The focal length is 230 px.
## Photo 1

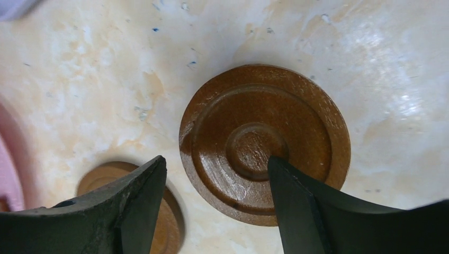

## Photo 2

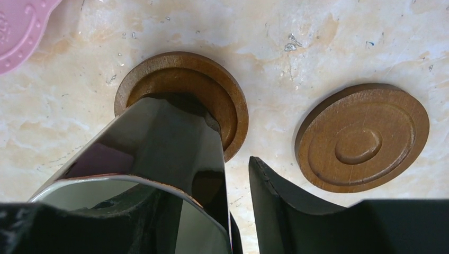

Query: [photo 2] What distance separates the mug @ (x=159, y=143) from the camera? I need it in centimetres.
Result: It's about 10.7 cm away.
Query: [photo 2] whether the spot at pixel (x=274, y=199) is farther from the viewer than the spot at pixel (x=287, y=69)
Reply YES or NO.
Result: NO
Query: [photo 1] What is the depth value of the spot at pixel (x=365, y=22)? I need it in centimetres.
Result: I'd estimate 11.9 cm.
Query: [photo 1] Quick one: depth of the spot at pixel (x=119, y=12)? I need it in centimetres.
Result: About 15.8 cm.
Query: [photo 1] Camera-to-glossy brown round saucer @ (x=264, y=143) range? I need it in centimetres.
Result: Depth: 14.5 cm.
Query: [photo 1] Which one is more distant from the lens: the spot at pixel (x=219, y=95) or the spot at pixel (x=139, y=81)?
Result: It's the spot at pixel (x=139, y=81).
